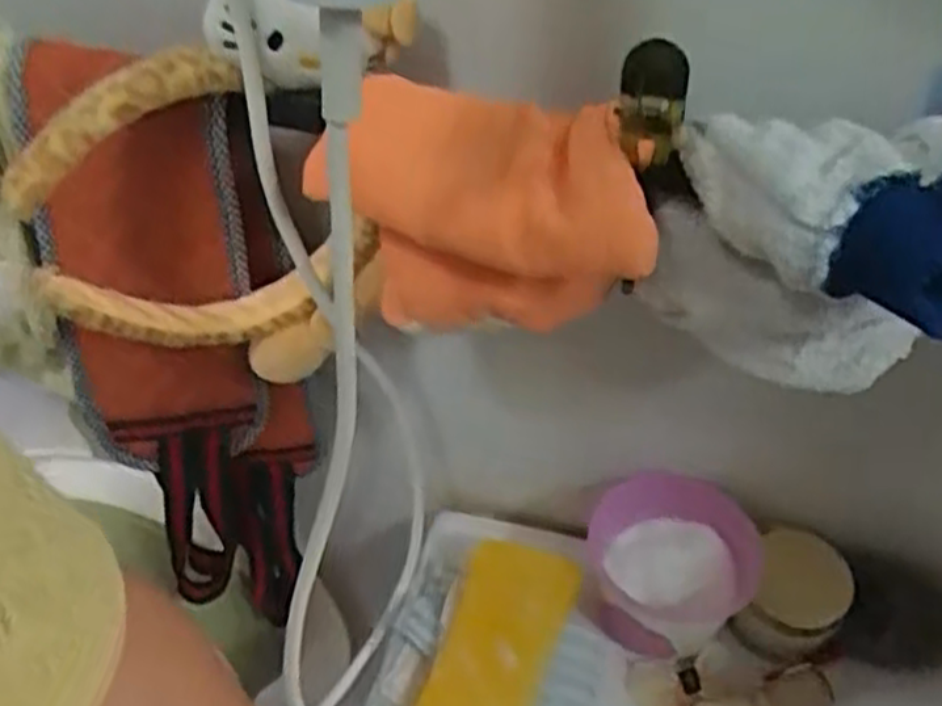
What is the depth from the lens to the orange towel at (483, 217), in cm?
37.1
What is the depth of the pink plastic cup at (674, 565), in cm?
54.1
